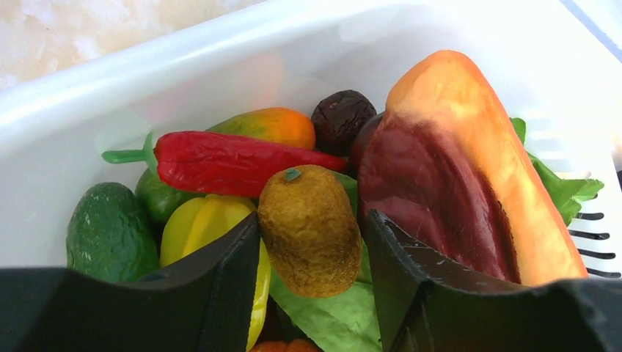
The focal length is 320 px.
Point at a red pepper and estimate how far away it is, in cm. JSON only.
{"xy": [202, 161], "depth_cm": 14.4}
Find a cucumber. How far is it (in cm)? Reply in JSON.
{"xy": [111, 245], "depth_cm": 14.2}
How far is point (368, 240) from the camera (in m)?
0.145
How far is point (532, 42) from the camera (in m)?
0.331
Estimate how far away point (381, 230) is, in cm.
11.9
